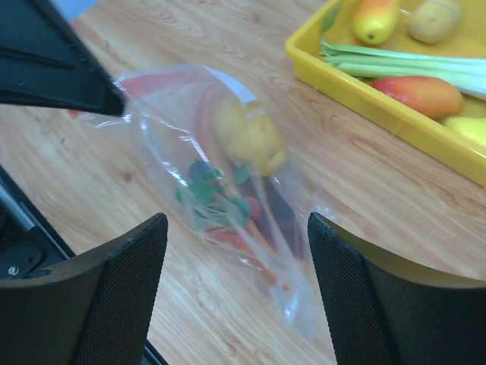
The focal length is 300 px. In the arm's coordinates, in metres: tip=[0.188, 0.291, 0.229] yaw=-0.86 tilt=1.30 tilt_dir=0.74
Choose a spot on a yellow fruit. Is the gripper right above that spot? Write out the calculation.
Yellow fruit: at (377, 17)
Going straight down, the gripper lands at: (256, 275)
Gap right in the picture: about 0.183 m
Gap up in the picture: about 0.340 m
Picture right, in the arm's axes = (cos(yaw), sin(yaw)) = (cos(-0.86), sin(-0.86)) = (0.652, -0.758)
Picture up, in the arm's axes = (-sin(yaw), cos(yaw)) = (0.758, 0.652)
Move = gap right * picture right + gap up * picture up = 0.183 * (0.652, -0.758) + 0.340 * (0.758, 0.652) = (0.377, 0.083) m
Goal = tip + move = (0.188, 0.291) + (0.377, 0.083) = (0.565, 0.374) m
Distance to move = sqrt(0.377^2 + 0.083^2) = 0.386 m
Lined up (within 0.02 m)? 0.386 >= 0.02, so no
